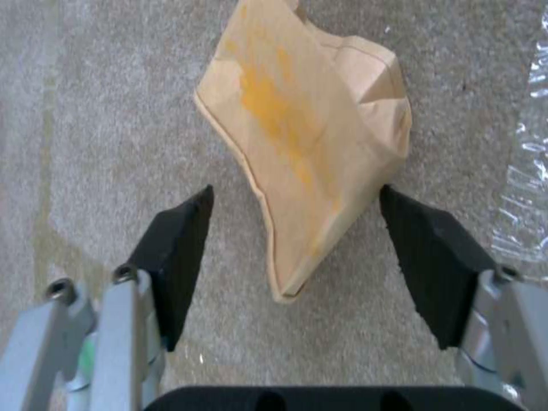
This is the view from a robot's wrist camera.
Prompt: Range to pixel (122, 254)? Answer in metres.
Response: roughly 0.320 metres

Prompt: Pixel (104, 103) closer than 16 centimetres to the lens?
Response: no

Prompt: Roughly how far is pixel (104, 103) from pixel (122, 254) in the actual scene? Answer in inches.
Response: roughly 5.4 inches

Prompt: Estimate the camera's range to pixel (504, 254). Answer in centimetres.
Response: roughly 15.1 centimetres

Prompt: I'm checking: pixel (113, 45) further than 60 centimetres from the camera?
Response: no

